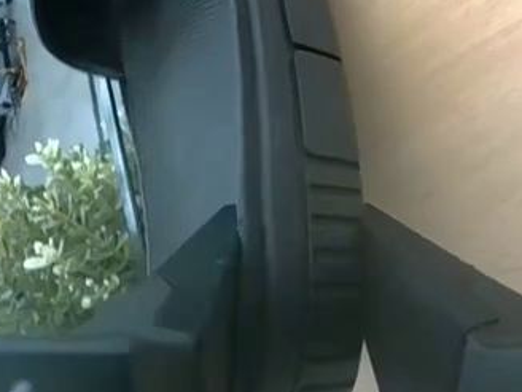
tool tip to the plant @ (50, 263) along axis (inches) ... 3.7
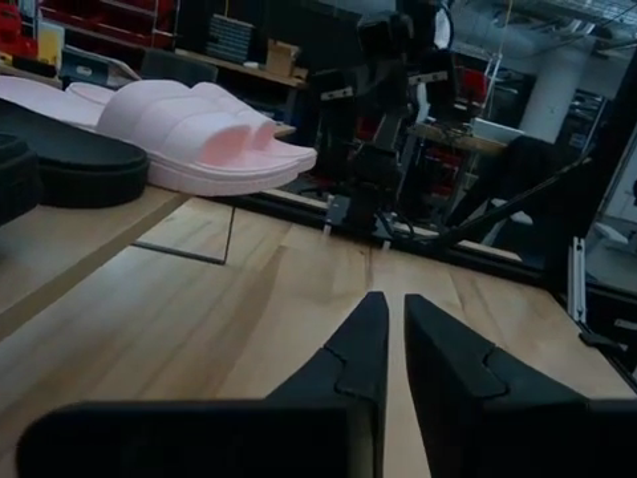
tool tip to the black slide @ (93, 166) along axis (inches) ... 5.5
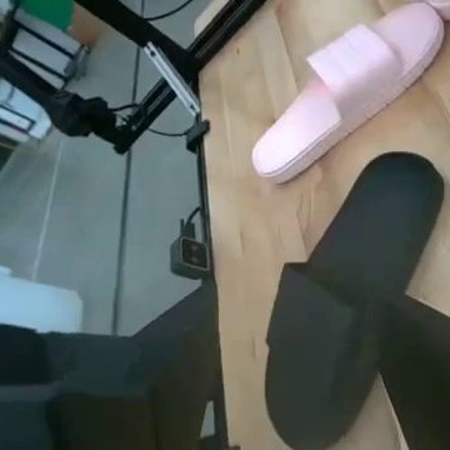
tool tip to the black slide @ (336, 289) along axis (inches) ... 8.0
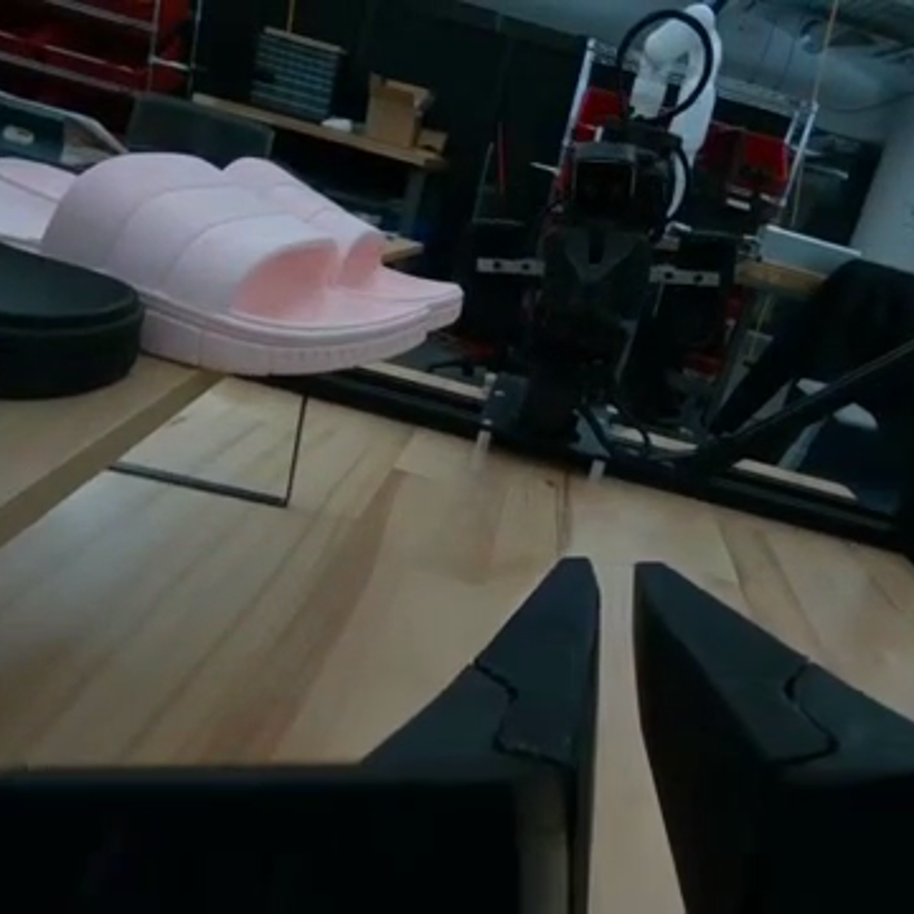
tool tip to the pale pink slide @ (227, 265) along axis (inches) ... 8.4
